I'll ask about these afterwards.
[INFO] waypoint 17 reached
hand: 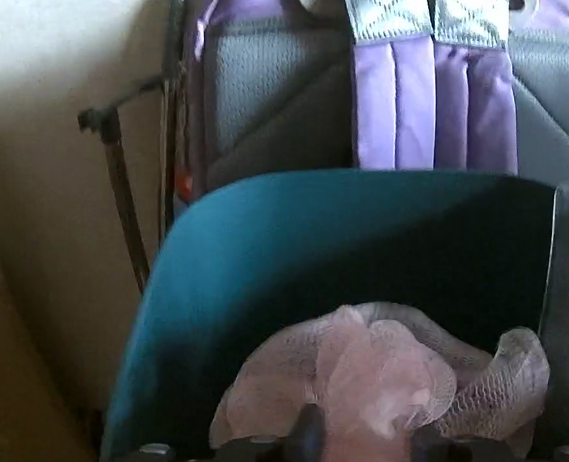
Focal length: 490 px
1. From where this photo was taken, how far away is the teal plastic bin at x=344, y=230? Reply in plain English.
The teal plastic bin at x=344, y=230 appears at a camera distance of 27.9 cm.
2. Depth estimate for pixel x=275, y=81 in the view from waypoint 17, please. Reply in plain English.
The distance between the lens and pixel x=275, y=81 in the view from waypoint 17 is 28.5 cm.
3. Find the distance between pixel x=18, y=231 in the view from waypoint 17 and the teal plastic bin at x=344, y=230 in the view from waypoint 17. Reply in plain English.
A straight line from pixel x=18, y=231 in the view from waypoint 17 to the teal plastic bin at x=344, y=230 in the view from waypoint 17 would be 49.9 cm long.
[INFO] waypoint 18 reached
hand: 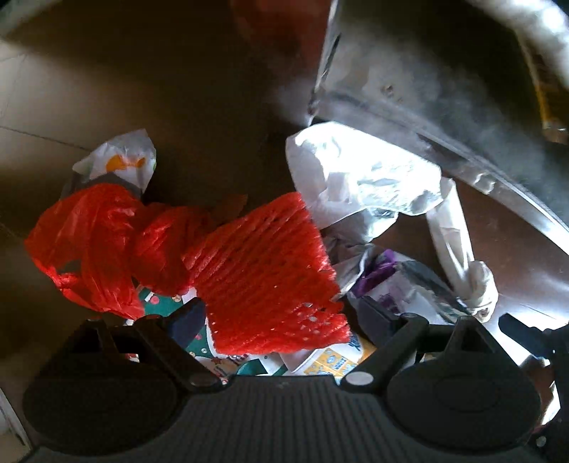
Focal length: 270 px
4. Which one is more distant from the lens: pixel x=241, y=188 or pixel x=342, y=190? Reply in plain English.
Between pixel x=241, y=188 and pixel x=342, y=190, the object deeper in the scene is pixel x=241, y=188.
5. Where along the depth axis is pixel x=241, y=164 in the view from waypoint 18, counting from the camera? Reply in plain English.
The camera sees pixel x=241, y=164 in the view from waypoint 18 at a depth of 19.9 cm.
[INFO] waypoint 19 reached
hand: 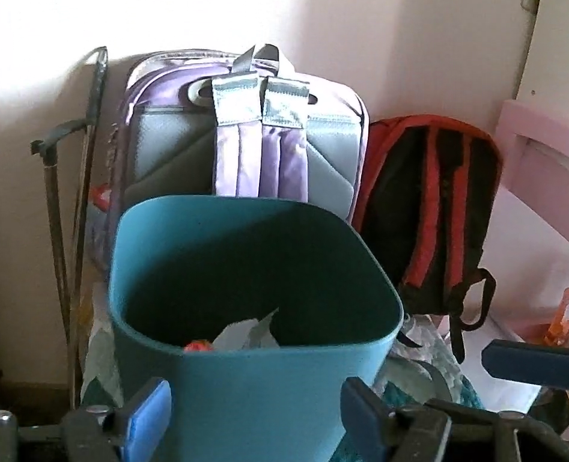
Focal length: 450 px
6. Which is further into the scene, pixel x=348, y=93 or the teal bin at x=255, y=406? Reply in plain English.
Of pixel x=348, y=93 and the teal bin at x=255, y=406, the one with the larger depth is pixel x=348, y=93.
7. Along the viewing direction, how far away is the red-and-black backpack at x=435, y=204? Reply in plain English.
Measured from the camera, the red-and-black backpack at x=435, y=204 is 69.5 cm away.
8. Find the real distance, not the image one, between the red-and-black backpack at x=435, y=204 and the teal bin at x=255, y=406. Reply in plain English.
The distance from the red-and-black backpack at x=435, y=204 to the teal bin at x=255, y=406 is 51.0 cm.
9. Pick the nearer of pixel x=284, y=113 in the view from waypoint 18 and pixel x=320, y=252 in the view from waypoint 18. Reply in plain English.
Looking at pixel x=284, y=113 in the view from waypoint 18 and pixel x=320, y=252 in the view from waypoint 18, the camera sits closer to pixel x=320, y=252 in the view from waypoint 18.
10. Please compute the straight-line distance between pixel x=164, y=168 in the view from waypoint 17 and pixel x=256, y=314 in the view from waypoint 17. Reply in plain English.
As the crow flies, pixel x=164, y=168 in the view from waypoint 17 to pixel x=256, y=314 in the view from waypoint 17 is 25.0 cm.
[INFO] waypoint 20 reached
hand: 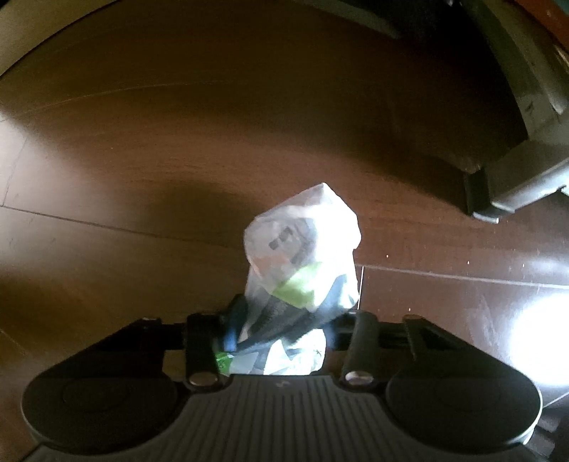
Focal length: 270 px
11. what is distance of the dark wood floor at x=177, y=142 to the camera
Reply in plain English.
The camera is separated from the dark wood floor at x=177, y=142 by 19.3 cm.
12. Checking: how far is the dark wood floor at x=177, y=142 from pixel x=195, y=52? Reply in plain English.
The estimated distance from pixel x=195, y=52 to the dark wood floor at x=177, y=142 is 11.7 cm.
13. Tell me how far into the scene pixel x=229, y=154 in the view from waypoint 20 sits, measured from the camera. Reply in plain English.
The scene depth at pixel x=229, y=154 in the view from waypoint 20 is 19.1 cm.
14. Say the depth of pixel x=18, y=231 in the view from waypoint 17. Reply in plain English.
The image puts pixel x=18, y=231 in the view from waypoint 17 at a depth of 58.4 cm.
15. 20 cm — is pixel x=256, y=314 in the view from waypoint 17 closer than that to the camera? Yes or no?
No
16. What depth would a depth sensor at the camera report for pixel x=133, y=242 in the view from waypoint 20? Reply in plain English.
Seen from the camera, pixel x=133, y=242 in the view from waypoint 20 lies at a depth of 17.7 cm.
